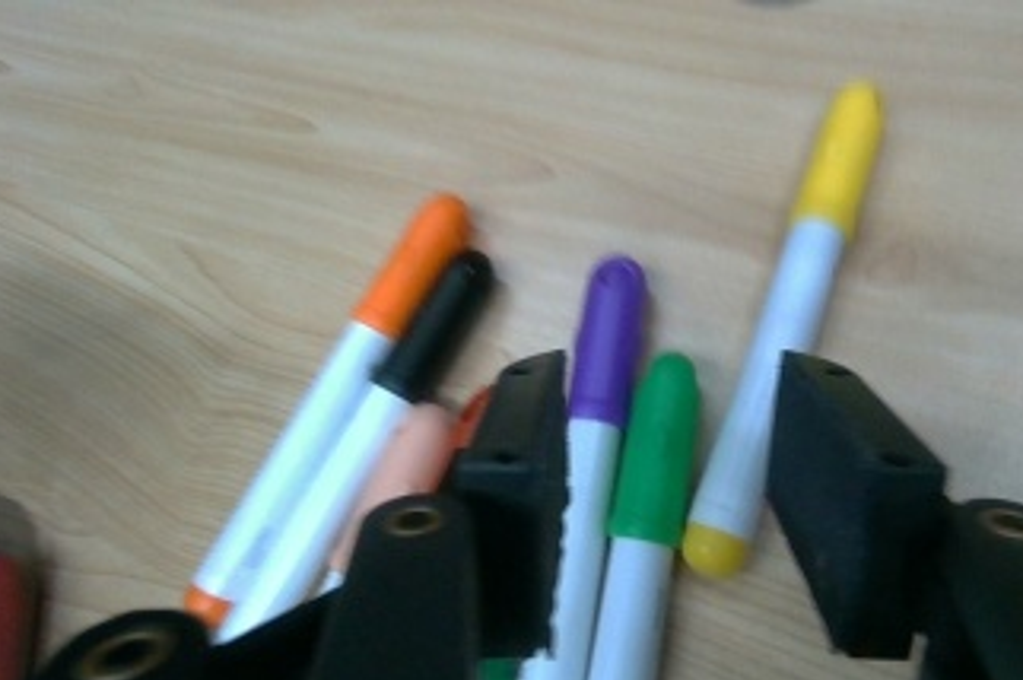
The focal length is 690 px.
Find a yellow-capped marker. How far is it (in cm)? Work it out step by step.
Position in the image: (722, 519)
Edge pixels: (760, 320), (815, 338)
Apparent size = sqrt((815 - 760)**2 + (338 - 320)**2) = 58 px
Physical size ~ 1.4 cm
Distance from the camera = focal length * physical size / apparent size = 690 * 1.4 / 58 = 16.7 cm
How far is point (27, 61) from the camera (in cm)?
30.6
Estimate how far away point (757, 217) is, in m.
0.194
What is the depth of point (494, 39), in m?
0.244
